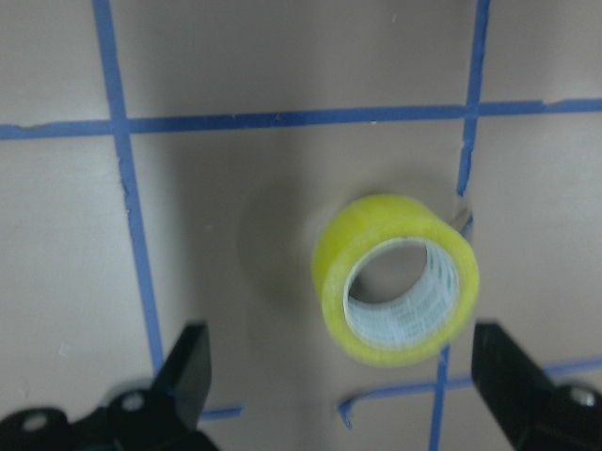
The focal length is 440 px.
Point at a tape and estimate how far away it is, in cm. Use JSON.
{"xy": [402, 331], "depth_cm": 32.6}
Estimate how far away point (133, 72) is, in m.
0.272
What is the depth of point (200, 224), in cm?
31.4
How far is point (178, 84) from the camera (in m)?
0.278
